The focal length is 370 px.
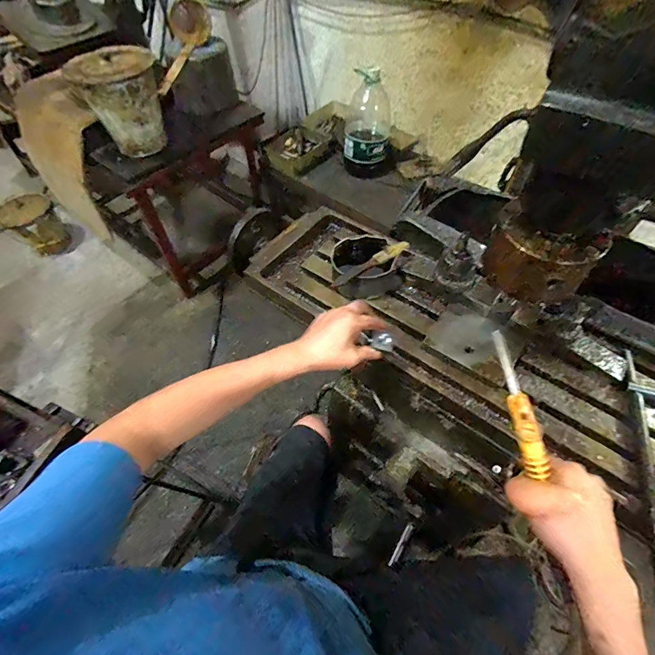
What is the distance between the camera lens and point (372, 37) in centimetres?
163.8

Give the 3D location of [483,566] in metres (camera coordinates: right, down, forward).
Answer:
(0.251, 0.386, 0.593)

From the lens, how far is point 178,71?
1.25 metres

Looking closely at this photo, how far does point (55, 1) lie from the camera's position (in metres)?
1.16

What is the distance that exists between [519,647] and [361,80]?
5.196ft

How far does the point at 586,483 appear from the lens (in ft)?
1.11

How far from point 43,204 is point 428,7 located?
1.85 m

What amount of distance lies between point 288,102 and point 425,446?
2.08m

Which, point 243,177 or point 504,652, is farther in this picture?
point 243,177

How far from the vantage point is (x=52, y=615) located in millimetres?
206

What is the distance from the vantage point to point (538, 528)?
32.3cm

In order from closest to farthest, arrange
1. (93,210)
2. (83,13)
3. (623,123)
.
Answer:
(623,123)
(83,13)
(93,210)

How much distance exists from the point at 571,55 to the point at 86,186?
1961mm

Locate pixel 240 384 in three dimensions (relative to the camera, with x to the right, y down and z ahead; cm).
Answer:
(-10.1, 6.7, 42.7)

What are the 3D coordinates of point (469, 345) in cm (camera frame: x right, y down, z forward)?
(21.5, 2.9, 56.4)

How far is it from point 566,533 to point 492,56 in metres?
1.61

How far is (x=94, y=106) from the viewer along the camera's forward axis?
112.2cm

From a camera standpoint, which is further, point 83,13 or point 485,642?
point 83,13

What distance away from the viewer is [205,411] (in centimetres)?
41.4

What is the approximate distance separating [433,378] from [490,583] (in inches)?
13.00

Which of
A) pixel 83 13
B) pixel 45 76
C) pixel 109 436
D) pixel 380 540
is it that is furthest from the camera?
pixel 45 76

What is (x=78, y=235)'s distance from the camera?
1.92 meters

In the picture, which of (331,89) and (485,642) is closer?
(485,642)
